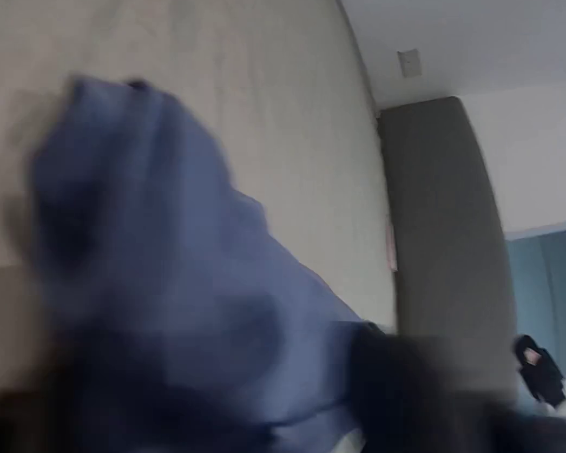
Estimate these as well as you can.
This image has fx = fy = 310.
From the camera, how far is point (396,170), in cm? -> 140.8 cm
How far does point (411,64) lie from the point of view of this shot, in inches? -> 52.8 in
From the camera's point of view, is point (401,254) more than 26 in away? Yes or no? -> yes
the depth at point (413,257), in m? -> 1.219 m
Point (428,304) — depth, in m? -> 1.118 m
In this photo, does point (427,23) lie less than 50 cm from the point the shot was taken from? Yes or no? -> no
